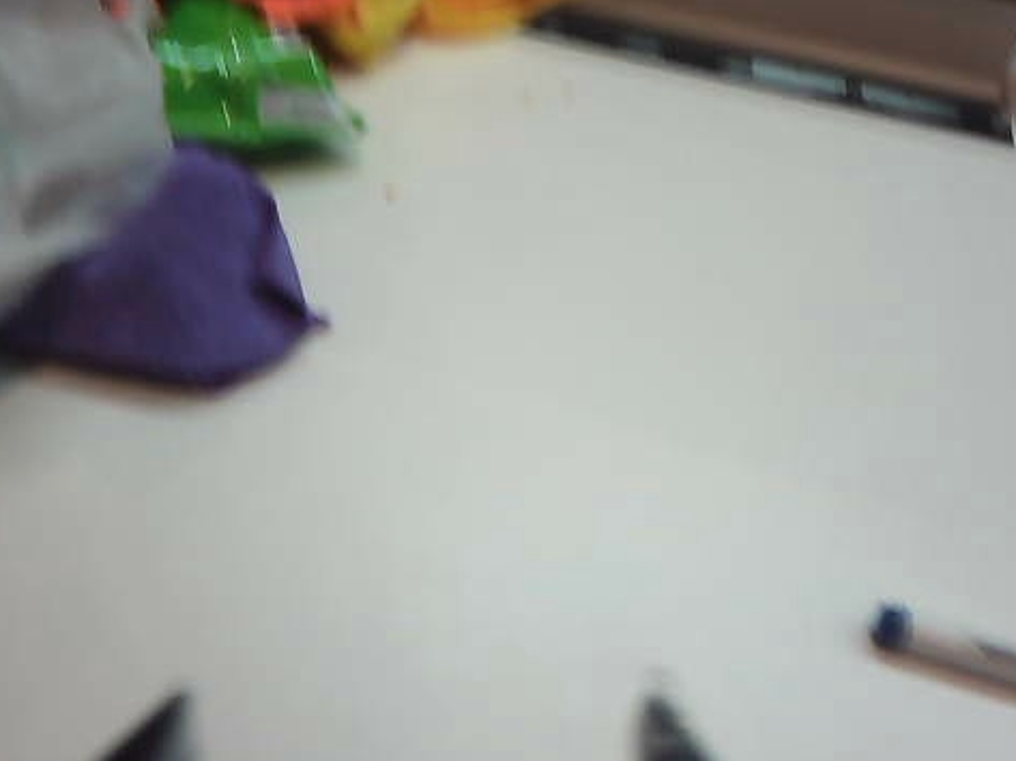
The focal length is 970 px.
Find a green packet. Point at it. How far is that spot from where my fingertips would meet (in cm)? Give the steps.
Where the fingertips would meet: pixel (412, 731), depth ~ 9.5 cm
Green packet: pixel (248, 84), depth ~ 52.7 cm
Ahead = object depth - fingertip depth = 52.7 - 9.5 = 43.2 cm
Right of the fingertips ~ -13.1 cm
Down from the fingertips ~ -17.5 cm
Distance = sqrt(ahead**2 + right**2 + down**2) = sqrt(43.2**2 + (-13.1)**2 + (-17.5)**2) = 48.4 cm
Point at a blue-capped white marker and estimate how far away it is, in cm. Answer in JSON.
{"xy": [898, 633], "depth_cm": 35.8}
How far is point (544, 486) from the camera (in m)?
0.409
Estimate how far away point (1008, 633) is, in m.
0.376
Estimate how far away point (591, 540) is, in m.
0.390
